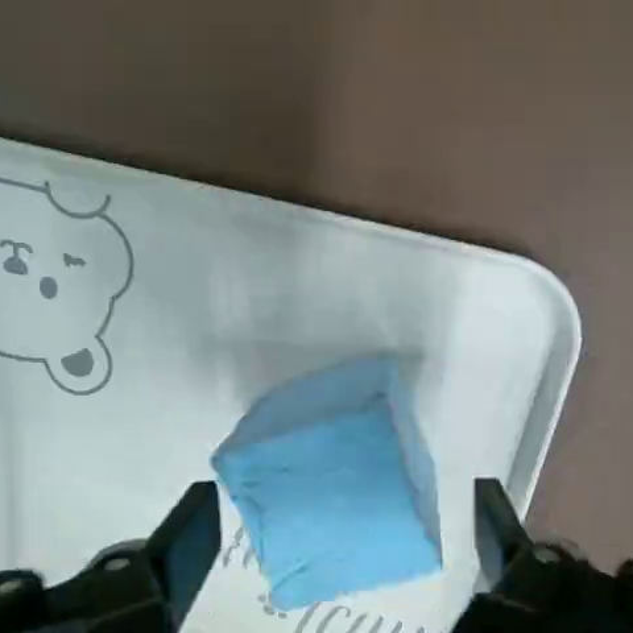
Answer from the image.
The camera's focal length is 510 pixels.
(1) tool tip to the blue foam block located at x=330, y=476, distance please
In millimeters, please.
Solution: About 13 millimeters
